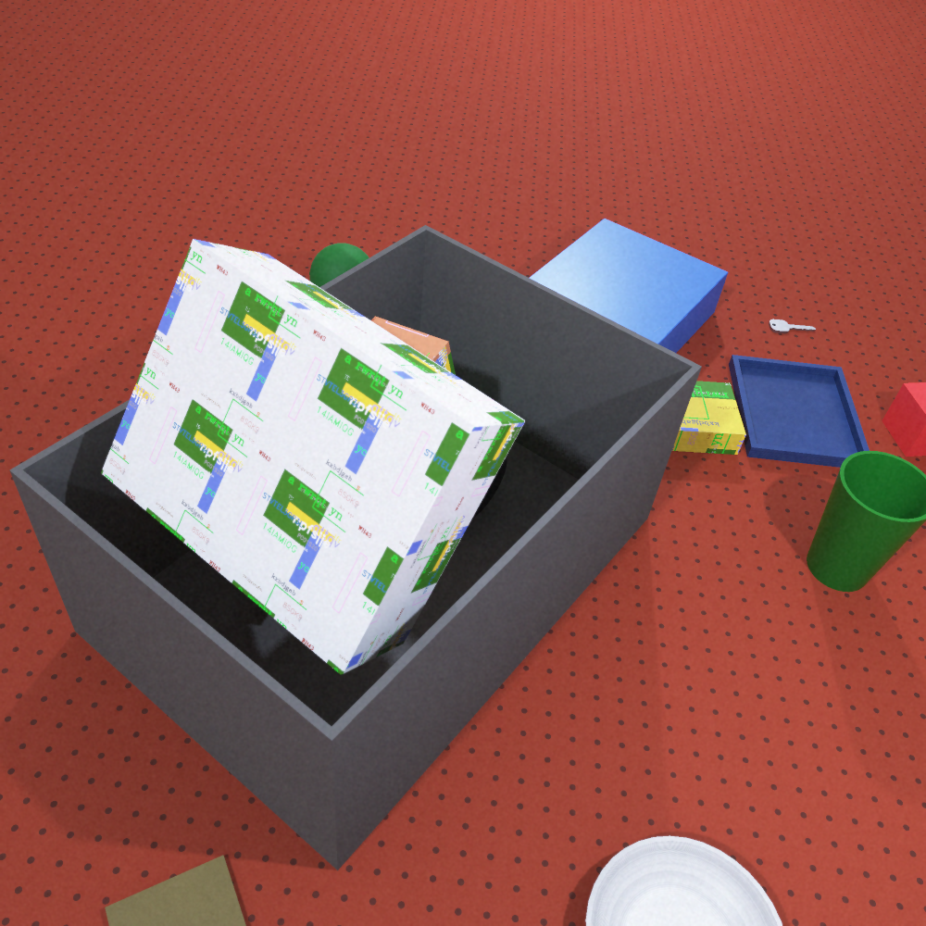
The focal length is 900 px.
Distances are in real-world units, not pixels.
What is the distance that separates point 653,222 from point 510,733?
713 mm

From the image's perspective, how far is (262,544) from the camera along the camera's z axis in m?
0.493

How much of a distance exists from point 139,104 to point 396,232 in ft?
1.468

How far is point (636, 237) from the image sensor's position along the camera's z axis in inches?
38.70

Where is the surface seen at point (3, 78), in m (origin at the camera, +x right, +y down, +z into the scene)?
(-0.626, -0.524, 1.230)

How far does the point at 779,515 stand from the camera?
789 mm

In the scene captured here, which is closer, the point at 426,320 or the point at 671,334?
the point at 426,320

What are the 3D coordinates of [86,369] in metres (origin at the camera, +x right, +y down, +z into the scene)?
(-0.352, -0.088, 0.844)

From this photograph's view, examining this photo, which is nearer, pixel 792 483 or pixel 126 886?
pixel 126 886

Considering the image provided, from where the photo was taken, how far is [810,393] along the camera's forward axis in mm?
904

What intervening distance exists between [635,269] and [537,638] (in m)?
0.445

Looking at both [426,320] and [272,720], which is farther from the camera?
[426,320]

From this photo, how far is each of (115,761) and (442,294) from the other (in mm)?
440

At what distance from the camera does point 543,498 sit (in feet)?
2.543

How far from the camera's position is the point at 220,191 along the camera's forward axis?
42.43 inches

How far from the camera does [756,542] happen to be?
2.511ft

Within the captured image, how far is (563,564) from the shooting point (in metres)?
0.618
